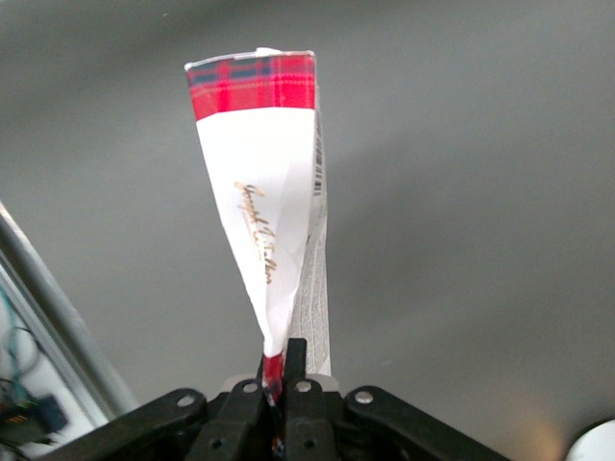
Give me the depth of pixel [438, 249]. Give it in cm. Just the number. 55.6
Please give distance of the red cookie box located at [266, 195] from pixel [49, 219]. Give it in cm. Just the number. 53.4
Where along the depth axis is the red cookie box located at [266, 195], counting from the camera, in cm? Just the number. 12.4
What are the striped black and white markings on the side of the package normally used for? Scanning to identify the product
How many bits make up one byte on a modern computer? Eight
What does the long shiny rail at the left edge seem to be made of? Metal, probably aluminium
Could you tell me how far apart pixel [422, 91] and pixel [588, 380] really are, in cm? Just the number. 54.8
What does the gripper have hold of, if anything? A squashed white and red package
